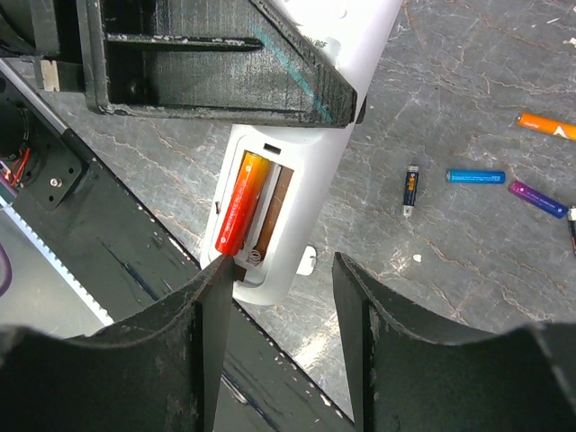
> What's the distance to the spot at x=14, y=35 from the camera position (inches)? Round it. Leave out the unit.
6
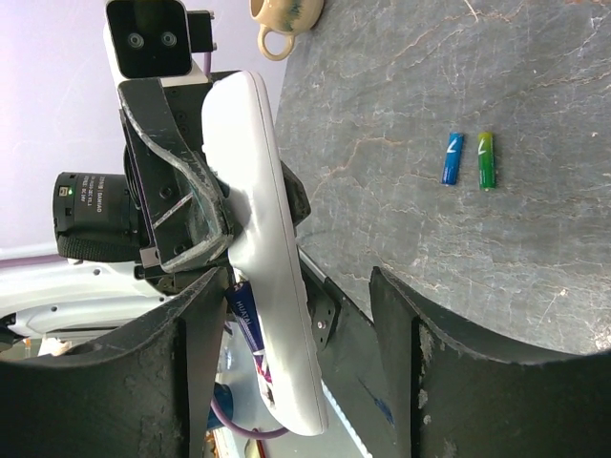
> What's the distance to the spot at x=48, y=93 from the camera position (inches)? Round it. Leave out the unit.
22
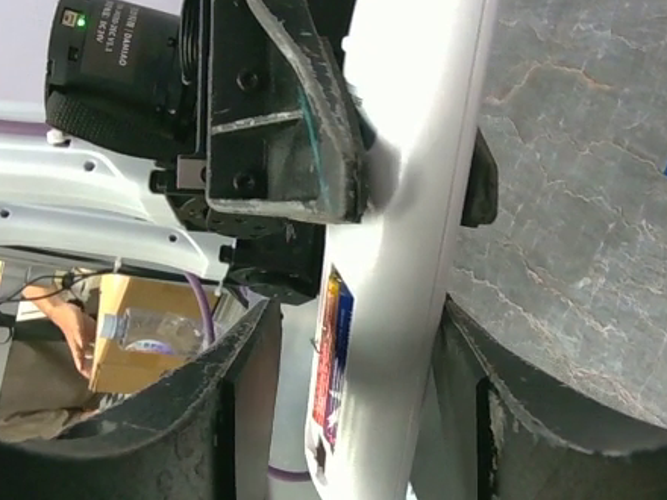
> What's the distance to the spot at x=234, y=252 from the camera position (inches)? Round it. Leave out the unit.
17
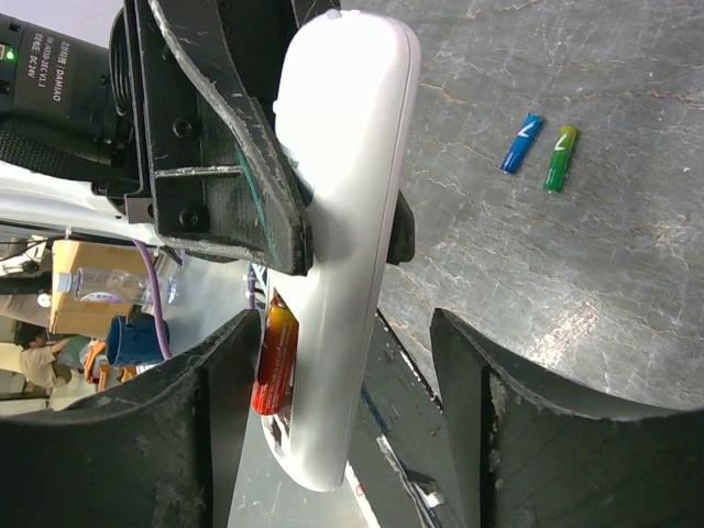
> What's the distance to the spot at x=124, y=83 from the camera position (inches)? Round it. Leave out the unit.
8
